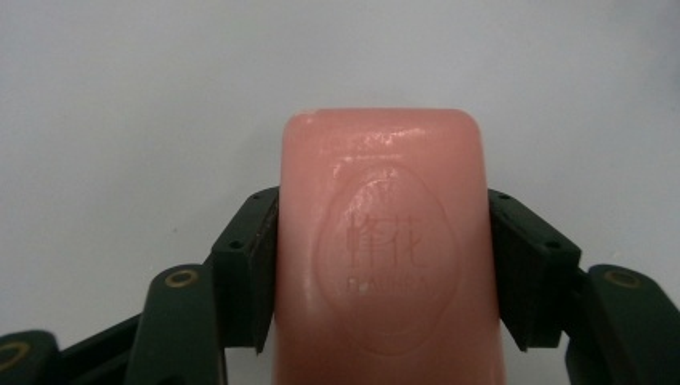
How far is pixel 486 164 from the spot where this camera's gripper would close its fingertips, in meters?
0.043

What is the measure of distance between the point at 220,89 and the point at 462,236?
9.7 cm

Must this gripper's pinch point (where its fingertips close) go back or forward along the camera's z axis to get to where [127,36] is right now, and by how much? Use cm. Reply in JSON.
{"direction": "forward", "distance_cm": 1.8}

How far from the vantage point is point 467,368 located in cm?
7.5

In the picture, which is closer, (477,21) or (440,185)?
(440,185)

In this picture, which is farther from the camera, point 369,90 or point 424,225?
point 369,90

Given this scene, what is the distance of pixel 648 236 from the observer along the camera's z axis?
110 mm

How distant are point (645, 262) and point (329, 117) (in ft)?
0.357

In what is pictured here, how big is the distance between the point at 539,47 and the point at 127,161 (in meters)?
0.153

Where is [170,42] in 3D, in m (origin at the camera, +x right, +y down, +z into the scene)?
(-0.064, -0.057, 0.131)

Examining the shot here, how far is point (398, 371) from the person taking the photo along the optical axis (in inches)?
2.90

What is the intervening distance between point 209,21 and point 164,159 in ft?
0.186

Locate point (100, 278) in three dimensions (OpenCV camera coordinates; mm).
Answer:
(-77, 27, 111)

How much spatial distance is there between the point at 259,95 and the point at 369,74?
1.60 inches

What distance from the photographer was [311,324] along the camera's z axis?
2.99 inches

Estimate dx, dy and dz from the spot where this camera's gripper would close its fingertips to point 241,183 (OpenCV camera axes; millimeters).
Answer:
(-43, -11, 4)

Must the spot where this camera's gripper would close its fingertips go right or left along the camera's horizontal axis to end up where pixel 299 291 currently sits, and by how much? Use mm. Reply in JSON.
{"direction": "left", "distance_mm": 19}

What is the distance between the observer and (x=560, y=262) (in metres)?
0.066

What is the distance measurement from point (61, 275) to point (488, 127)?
0.490ft

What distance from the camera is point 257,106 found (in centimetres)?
12.4

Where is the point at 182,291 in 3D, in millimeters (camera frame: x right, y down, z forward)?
(-28, 17, 62)

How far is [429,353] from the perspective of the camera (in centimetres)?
7.4

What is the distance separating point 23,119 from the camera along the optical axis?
0.124 metres

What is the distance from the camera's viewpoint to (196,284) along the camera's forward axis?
0.063 m

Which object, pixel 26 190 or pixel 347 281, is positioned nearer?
pixel 347 281
